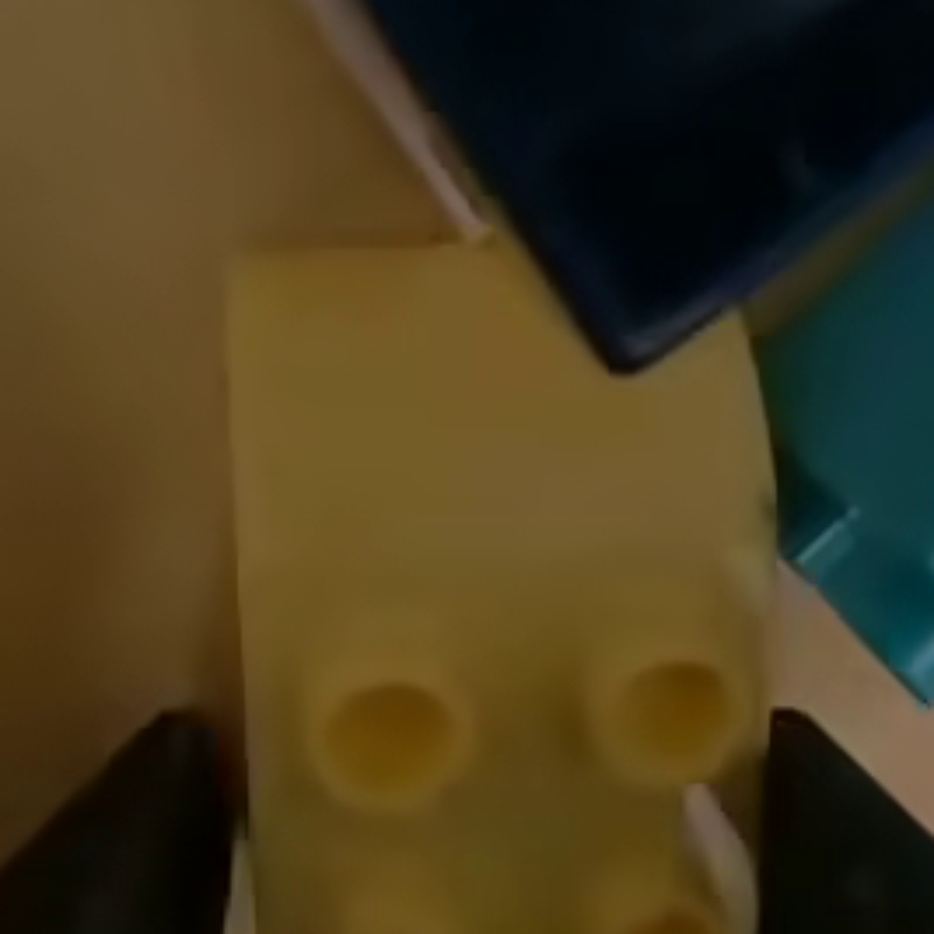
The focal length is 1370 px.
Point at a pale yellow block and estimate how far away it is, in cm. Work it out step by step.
Pixel: (505, 543)
Edges: (246, 657), (757, 633)
Span in pixels = sqrt((757 - 246)**2 + (657 - 633)**2) = 512 px
Physical span ~ 2.9 cm
Depth = focal length * physical span / span in pixels = 1370 * 2.9 / 512 = 7.8 cm
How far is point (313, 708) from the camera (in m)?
0.07
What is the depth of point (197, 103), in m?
0.09
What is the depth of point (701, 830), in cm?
8.1
